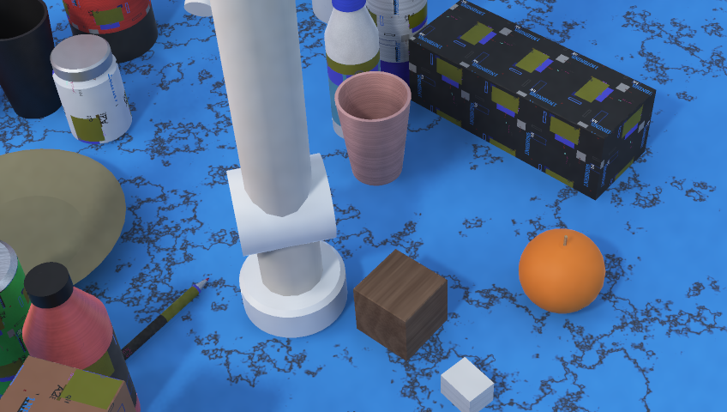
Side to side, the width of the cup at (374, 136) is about two inches.
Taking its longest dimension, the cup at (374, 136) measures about four inches.
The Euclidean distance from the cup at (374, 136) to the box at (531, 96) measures six inches.
